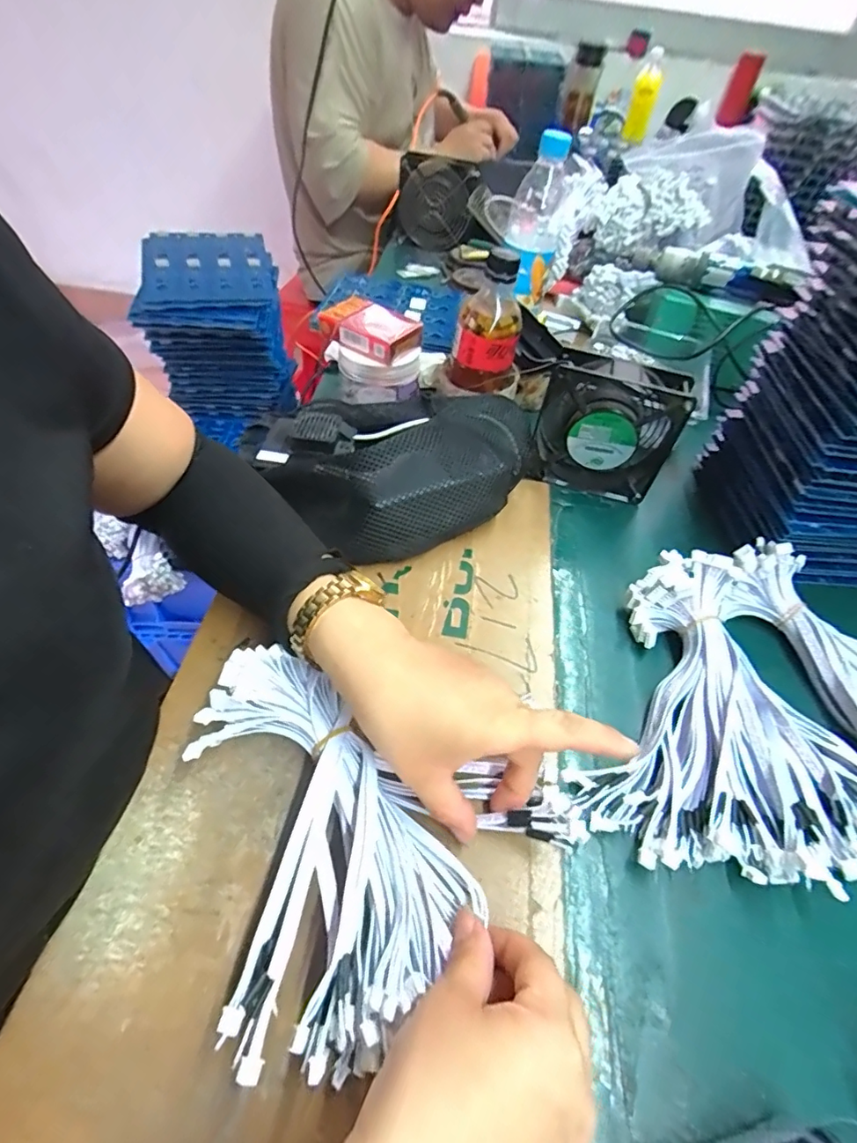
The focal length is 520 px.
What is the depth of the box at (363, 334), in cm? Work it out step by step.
Opposite edges: (322, 309), (415, 348)
True size ≈ 10.1 cm
Size in the image = √((415 - 322)² + (348 - 309)²) = 101 px
Depth = focal length · true size / size in the image = 520 · 10.1 / 101 = 52.0 cm
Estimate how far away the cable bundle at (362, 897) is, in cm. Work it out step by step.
Opposite edges: (287, 651), (337, 1088)
True size ≈ 22.7 cm
Size in the image = √((337 - 287)² + (1088 - 651)²) = 440 px
Depth = focal length · true size / size in the image = 520 · 22.7 / 440 = 26.8 cm
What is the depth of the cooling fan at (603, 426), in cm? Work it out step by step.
Opposite edges: (538, 412), (676, 444)
True size ≈ 13.0 cm
Size in the image = √((676 - 538)² + (444 - 412)²) = 142 px
Depth = focal length · true size / size in the image = 520 · 13.0 / 142 = 47.6 cm
